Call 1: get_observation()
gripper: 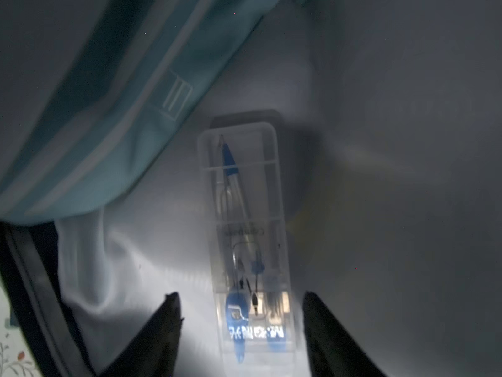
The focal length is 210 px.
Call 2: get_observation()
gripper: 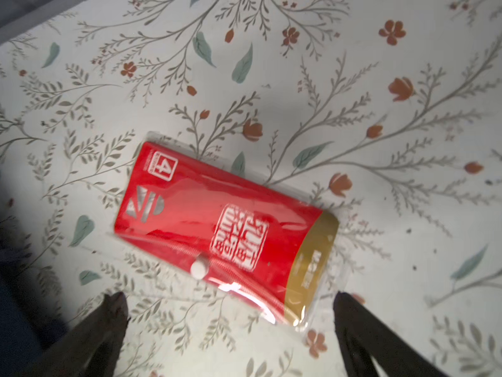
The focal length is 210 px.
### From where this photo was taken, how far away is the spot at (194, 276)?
0.156 m

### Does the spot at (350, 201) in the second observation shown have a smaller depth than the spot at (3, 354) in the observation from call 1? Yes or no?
yes

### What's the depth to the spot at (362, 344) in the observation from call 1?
0.135 m

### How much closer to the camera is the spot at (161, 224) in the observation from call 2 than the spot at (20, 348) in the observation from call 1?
0.061 m

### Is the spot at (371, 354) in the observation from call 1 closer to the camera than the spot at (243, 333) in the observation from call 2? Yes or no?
yes

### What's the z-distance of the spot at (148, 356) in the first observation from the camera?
0.063 m

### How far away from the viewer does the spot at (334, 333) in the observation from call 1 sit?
0.077 m

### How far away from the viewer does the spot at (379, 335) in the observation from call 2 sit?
0.077 m

